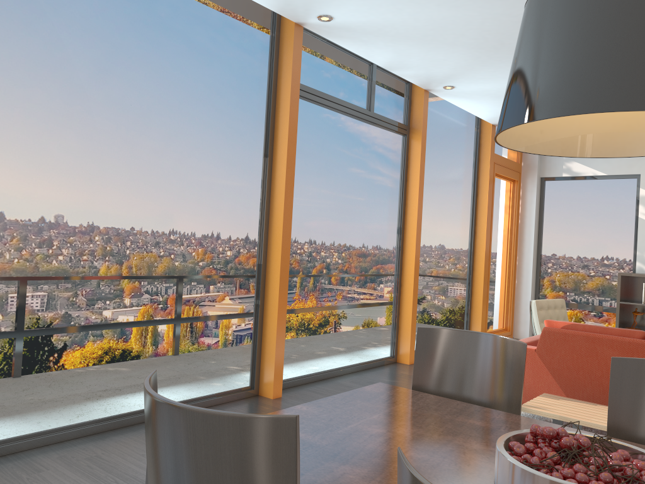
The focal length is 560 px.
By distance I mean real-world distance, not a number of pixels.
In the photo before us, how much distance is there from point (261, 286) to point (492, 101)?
3.87 m

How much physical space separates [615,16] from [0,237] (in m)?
3.17

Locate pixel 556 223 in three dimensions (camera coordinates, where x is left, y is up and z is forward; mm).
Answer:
(-3664, 215, 8745)

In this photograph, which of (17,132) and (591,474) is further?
(17,132)

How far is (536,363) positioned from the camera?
4.07m

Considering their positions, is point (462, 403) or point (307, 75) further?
point (307, 75)

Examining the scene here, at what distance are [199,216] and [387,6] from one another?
7.03ft

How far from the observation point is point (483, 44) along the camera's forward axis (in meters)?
4.92

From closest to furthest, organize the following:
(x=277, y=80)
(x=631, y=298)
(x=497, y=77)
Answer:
(x=277, y=80), (x=497, y=77), (x=631, y=298)

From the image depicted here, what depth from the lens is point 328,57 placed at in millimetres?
5340

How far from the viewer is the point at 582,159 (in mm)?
8472

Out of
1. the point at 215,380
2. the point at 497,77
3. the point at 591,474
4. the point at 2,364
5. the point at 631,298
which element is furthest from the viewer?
the point at 631,298

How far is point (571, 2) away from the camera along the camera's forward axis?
4.07 ft

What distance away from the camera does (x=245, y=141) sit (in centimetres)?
456

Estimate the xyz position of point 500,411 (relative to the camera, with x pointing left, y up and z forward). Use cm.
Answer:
(-67, -66, 211)

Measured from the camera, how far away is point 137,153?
3796mm

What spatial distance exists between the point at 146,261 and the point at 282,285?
3.98 feet

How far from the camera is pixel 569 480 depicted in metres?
1.26

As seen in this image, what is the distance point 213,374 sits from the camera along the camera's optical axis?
438 cm

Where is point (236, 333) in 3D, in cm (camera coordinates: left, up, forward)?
(70, -79, 456)

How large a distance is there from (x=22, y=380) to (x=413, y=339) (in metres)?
4.21

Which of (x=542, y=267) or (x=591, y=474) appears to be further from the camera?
(x=542, y=267)

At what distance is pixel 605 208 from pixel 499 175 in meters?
1.63
